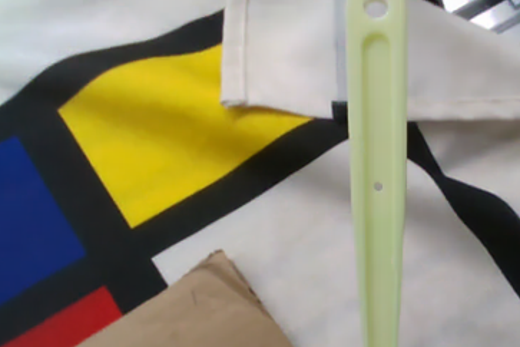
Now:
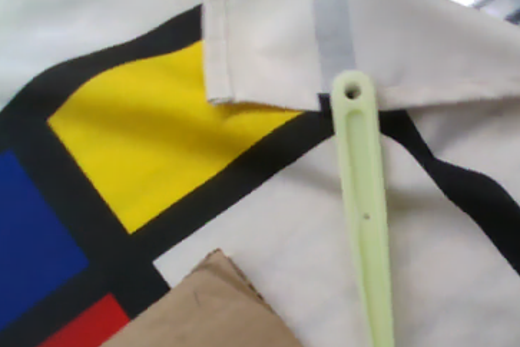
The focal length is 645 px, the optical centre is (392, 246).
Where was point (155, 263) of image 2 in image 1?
[154, 259]
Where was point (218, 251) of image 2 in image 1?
[220, 252]
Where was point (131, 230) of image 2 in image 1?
[133, 224]
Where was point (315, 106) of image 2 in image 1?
[328, 114]
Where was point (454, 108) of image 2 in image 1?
[467, 128]
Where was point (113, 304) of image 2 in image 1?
[107, 297]
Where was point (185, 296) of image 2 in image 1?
[182, 294]
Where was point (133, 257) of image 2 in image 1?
[133, 251]
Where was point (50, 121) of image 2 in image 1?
[61, 111]
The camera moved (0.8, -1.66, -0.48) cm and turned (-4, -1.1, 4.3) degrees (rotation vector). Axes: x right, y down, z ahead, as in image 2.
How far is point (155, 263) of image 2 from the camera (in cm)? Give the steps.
Same point in image 1: (154, 259)
Lens distortion: small
With the camera's turn undone = (154, 259) rotated by (4, 1.1, -4.3) degrees = (168, 231)
Disparity in y = 231 - 263 = -32 px
Pixels from centre = 231 - 246 = -15 px
Depth = (focal length * move down - pixels from centre * move ahead) / disparity = (645 * (-1.66) - (-15) * (-0.48)) / (-32) = (-1070.7 - 7.2) / (-32) = -1077.9 / (-32) = 33.7 cm
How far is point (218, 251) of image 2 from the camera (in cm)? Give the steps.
Same point in image 1: (220, 252)
Lens distortion: small
With the camera's turn undone = (220, 252) rotated by (4, 1.1, -4.3) degrees = (232, 219)
Disparity in y = 219 - 251 = -32 px
Pixels from centre = 219 - 246 = -27 px
Depth = (focal length * move down - pixels from centre * move ahead) / disparity = (645 * (-1.66) - (-27) * (-0.48)) / (-32) = (-1070.7 - 12.96) / (-32) = -1083.66 / (-32) = 33.9 cm
